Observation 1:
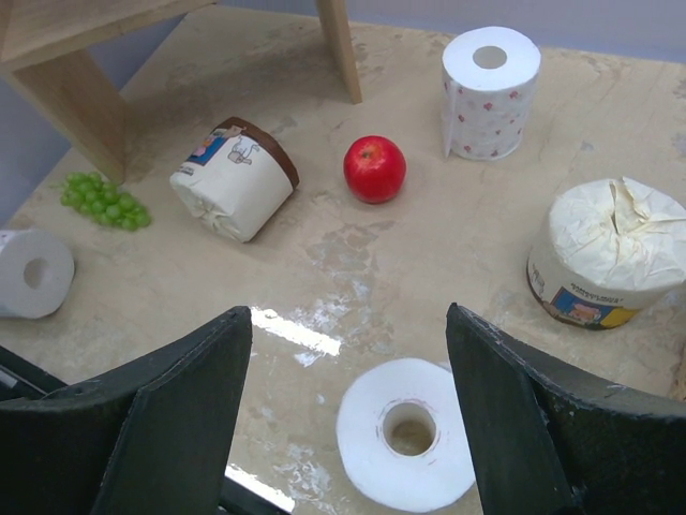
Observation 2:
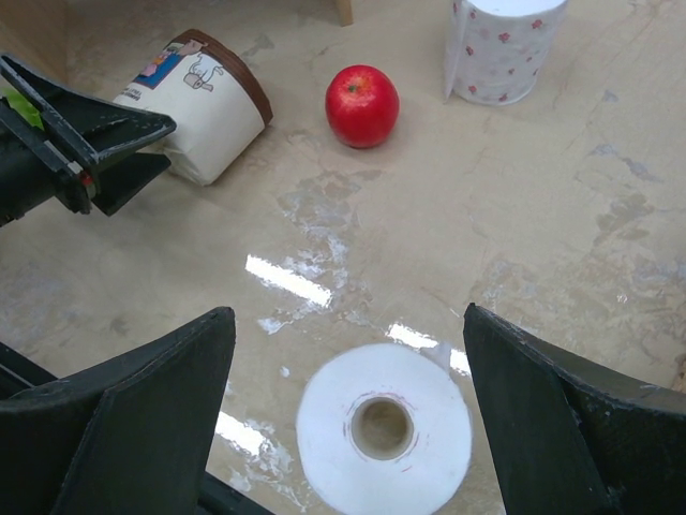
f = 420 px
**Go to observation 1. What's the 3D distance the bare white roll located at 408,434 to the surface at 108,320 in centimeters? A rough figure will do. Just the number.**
42

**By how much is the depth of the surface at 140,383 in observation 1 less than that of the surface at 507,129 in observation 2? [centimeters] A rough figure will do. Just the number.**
38

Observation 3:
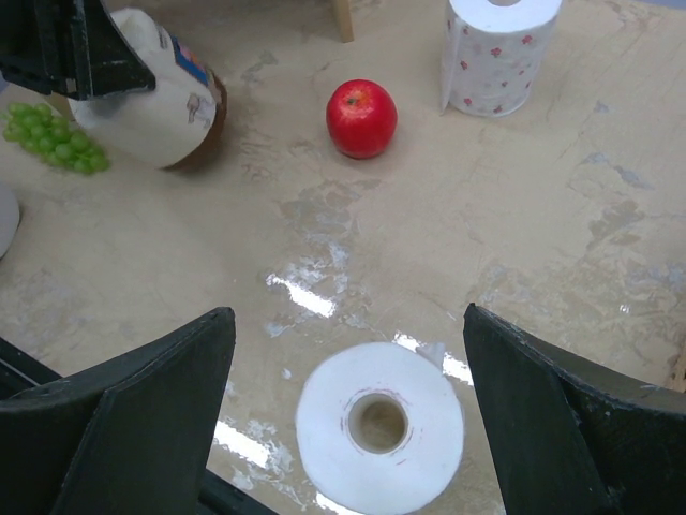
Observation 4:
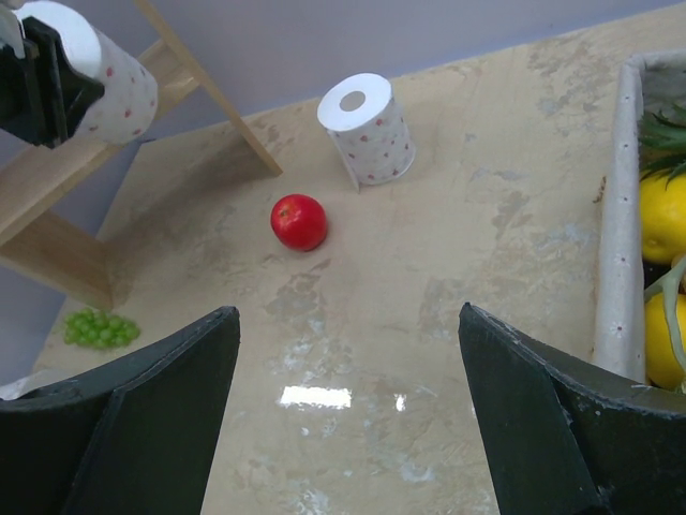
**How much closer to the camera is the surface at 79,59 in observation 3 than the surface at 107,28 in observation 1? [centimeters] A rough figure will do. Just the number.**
16

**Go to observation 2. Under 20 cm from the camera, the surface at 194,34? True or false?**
false

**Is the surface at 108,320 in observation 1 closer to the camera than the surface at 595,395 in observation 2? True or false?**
false

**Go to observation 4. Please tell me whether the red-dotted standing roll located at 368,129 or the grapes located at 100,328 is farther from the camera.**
grapes

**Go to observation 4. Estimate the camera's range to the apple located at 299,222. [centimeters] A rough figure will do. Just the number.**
57

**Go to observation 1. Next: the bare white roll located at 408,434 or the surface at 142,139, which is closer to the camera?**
bare white roll located at 408,434

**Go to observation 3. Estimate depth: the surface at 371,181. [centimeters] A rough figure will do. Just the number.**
47

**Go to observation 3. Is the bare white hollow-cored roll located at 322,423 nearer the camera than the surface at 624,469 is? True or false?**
false

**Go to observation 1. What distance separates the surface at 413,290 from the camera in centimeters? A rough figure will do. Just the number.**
48

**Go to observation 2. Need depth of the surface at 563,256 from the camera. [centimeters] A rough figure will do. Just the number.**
40

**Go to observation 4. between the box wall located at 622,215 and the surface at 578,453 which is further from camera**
box wall located at 622,215

